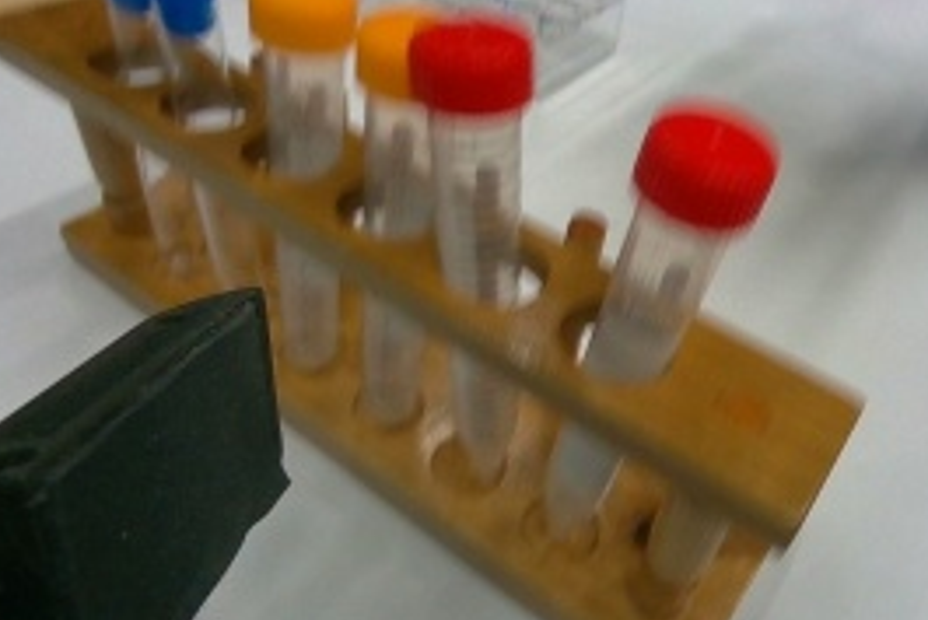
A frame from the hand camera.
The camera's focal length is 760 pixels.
Question: Suppose the lens faces north horizontally: is the wooden test-tube rack @ <730, 432> more to the east or west of the image centre?
Answer: east

Question: I want a half-size crop that includes the part of the wooden test-tube rack @ <730, 432>. Which half do I discard, left or right?
Answer: left

